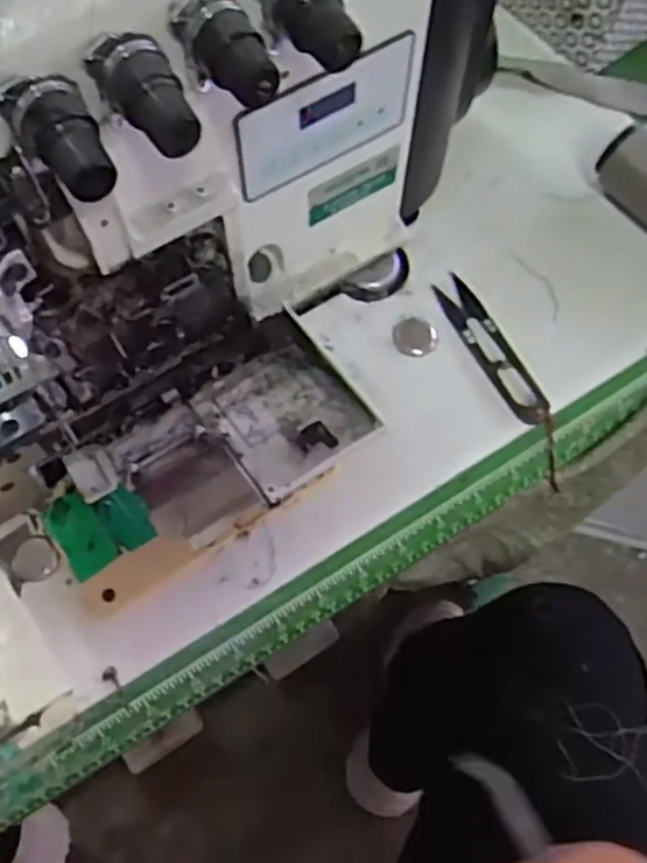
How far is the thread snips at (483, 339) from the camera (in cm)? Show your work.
Edges: (450, 275), (549, 416)
Actual span ≈ 9.6 cm
Span in the image = √((549 − 450)² + (416 − 275)²) = 172 px
Focal length ≈ 780 px
Distance = focal length × actual span ÷ span in the image = 780 × 9.6 ÷ 172 = 43.5 cm
